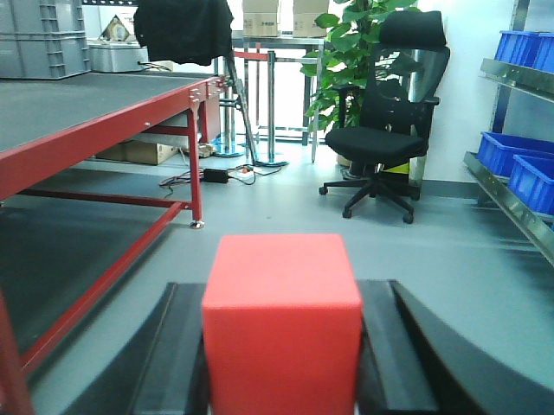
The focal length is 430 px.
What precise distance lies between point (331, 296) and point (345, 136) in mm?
2501

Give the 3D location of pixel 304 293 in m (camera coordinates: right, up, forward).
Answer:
(0.005, -0.021, 0.087)

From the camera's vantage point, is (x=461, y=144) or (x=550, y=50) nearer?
(x=550, y=50)

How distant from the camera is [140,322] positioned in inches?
63.81

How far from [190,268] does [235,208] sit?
0.70 m

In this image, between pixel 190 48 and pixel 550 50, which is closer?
pixel 550 50

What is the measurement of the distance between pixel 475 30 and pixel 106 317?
2.44 metres

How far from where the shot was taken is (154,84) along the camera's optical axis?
2.12 meters

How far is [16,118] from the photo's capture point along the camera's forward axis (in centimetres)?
133.4

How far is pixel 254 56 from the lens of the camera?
3.25 metres

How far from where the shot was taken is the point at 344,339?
85 millimetres

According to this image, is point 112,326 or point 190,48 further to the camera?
point 190,48

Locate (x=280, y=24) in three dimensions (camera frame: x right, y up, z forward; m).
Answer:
(0.020, 1.285, 3.270)

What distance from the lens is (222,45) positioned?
234.3cm

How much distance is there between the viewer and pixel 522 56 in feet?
6.63

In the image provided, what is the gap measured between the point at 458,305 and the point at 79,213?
81.54 inches

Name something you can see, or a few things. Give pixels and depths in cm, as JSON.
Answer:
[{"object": "magnetic block", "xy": [281, 328], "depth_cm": 8.9}]

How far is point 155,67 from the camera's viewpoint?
106.19 inches
